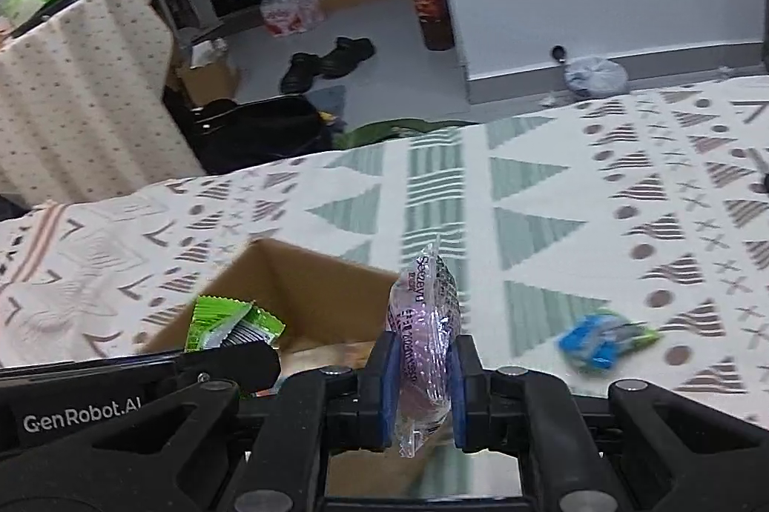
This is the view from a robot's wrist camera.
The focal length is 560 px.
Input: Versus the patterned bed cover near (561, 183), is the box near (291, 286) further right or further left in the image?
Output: Left
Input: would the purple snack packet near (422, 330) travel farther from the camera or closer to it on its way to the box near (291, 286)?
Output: Farther
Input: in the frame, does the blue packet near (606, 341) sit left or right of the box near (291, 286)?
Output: Right
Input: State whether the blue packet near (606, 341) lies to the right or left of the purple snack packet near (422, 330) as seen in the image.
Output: Right
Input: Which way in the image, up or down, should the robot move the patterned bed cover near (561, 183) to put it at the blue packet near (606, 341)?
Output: Down
